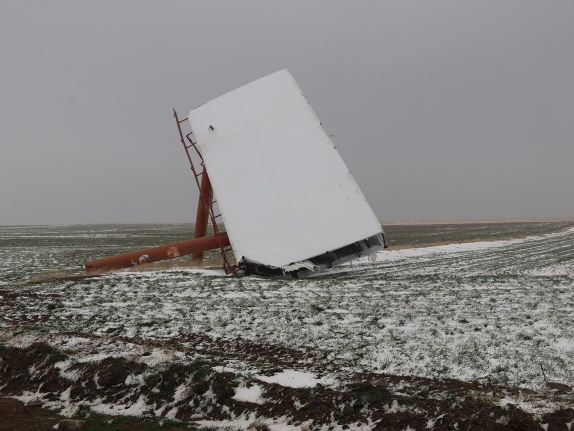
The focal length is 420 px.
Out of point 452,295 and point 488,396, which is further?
point 452,295

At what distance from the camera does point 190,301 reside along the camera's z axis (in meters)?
10.6

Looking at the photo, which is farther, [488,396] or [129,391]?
[129,391]

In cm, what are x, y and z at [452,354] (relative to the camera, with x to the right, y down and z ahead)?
(262, 221, 657)

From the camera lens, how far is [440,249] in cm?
2364

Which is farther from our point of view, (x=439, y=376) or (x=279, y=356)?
(x=279, y=356)

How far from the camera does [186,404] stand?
5.54m

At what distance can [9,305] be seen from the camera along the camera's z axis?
1023 cm

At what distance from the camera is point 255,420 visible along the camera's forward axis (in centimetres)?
505

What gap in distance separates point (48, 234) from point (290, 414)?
62.5 m

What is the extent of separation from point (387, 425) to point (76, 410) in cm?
394

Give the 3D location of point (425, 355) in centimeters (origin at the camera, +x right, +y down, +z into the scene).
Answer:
(221, 222, 659)

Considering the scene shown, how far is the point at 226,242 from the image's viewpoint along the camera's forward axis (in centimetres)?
1569

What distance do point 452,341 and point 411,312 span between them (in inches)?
79.6

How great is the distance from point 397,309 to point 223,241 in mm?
8014

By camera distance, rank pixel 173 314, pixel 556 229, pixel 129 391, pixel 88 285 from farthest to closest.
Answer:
1. pixel 556 229
2. pixel 88 285
3. pixel 173 314
4. pixel 129 391

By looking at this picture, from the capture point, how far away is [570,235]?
3696cm

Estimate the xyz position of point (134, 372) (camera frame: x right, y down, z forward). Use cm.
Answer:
(-228, 233, 627)

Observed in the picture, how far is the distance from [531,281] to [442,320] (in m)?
6.34

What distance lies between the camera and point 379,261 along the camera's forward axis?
742 inches

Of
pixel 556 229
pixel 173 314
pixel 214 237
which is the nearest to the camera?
pixel 173 314

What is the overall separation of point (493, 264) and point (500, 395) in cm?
1379

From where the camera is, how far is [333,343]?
24.2ft
